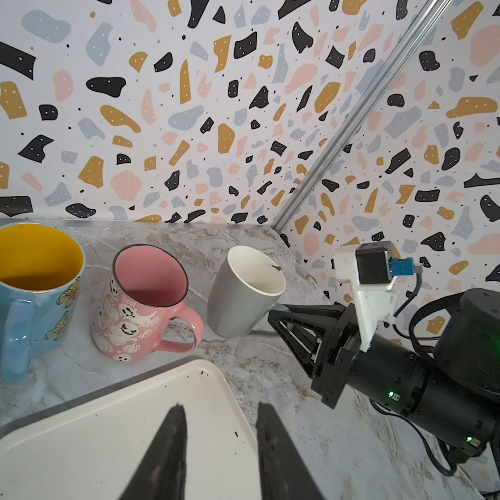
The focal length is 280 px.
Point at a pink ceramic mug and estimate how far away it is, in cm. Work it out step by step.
Pixel: (148, 282)
Endpoints: (134, 245), (151, 352)
Span in pixels = √((151 - 134)² + (352 - 245)²) = 108 px
Physical span ≈ 12.5 cm
Distance = focal length · physical span / span in pixels = 280 · 12.5 / 108 = 32.4 cm
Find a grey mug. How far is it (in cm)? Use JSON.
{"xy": [248, 287], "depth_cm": 31.4}
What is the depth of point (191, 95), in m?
0.453
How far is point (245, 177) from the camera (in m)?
0.660
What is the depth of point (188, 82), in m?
0.437
